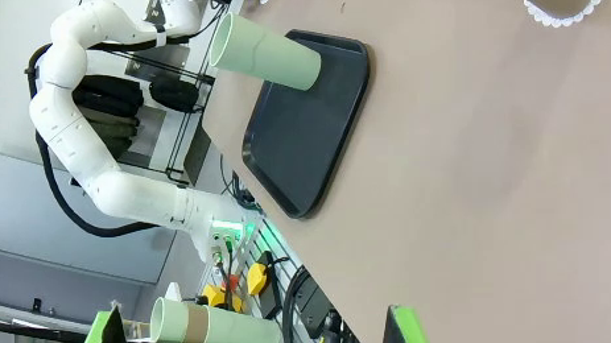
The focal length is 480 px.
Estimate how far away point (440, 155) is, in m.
0.45
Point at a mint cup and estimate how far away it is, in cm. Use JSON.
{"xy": [244, 48], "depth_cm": 66.5}
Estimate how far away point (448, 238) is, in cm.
41.2
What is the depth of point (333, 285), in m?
0.56
